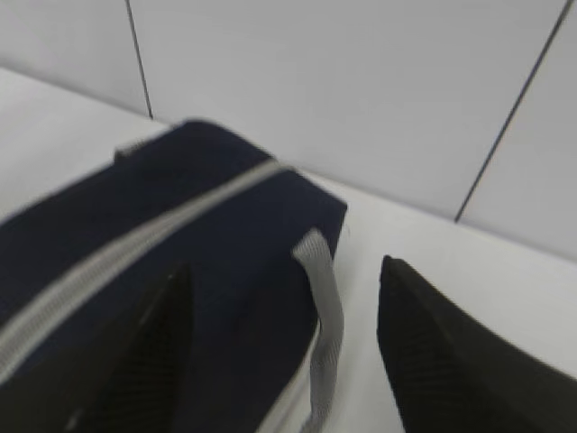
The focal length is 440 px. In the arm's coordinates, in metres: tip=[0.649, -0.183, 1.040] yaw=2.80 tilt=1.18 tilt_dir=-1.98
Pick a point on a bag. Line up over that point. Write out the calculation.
Bag: at (163, 299)
Spot straight below the gripper: (248, 424)
Error right in the picture: about -0.029 m
Error up in the picture: about -0.014 m, ignoring height (the point only appears above the landing spot because of the viewpoint)
Picture right, in the arm's axes = (cos(yaw), sin(yaw)) = (cos(2.80), sin(2.80)) = (-0.942, 0.335)
Picture up, in the arm's axes = (-sin(yaw), cos(yaw)) = (-0.335, -0.942)
Move = error right * picture right + error up * picture up = -0.029 * (-0.942, 0.335) + (-0.014) * (-0.335, -0.942) = (0.032, 0.003) m
New position = tip + move = (0.649, -0.183) + (0.032, 0.003) = (0.681, -0.180) m
Distance to move = sqrt(0.032^2 + 0.003^2) = 0.032 m
Lined up before moving (within 0.02 m)? 0.032 >= 0.02, so no
